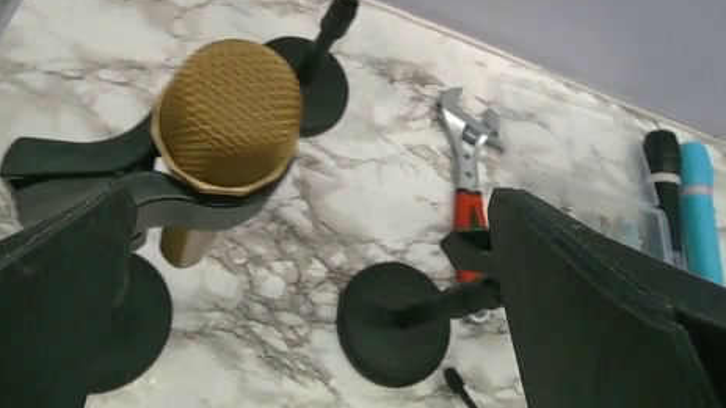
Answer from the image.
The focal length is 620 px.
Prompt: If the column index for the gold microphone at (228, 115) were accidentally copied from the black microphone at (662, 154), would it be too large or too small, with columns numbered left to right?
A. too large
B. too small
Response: A. too large

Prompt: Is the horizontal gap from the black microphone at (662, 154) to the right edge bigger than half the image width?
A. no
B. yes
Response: A. no

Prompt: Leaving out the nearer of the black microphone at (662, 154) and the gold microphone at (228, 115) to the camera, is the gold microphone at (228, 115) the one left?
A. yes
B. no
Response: B. no

